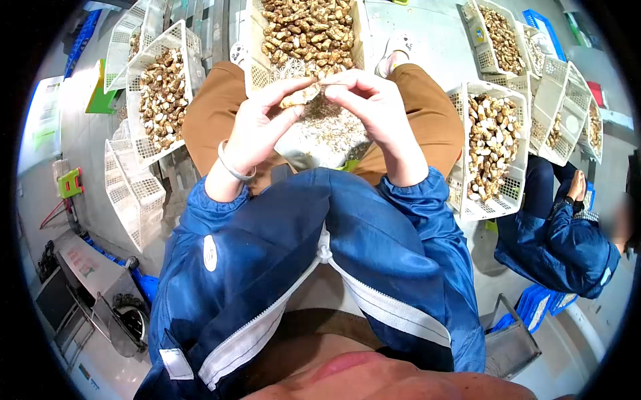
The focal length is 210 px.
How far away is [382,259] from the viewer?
15.7 cm

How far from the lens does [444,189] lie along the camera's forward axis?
0.277 metres

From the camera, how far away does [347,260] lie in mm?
148

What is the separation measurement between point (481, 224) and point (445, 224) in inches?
37.95

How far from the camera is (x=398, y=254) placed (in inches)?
6.51

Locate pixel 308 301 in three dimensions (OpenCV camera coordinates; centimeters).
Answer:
(-1.9, 8.0, 14.9)

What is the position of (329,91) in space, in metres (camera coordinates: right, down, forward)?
(-0.003, -0.136, 0.228)

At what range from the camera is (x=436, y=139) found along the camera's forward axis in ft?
1.323

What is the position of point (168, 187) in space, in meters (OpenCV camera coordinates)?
(-0.712, -0.058, 0.679)

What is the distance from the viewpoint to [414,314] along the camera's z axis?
0.099 metres

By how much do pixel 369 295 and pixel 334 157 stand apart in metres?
0.774

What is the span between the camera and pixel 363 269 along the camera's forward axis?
0.140 metres

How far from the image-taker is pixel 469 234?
981mm

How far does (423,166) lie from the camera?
27.3 centimetres

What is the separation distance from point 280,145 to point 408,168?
68.2 centimetres

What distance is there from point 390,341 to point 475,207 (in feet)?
2.439
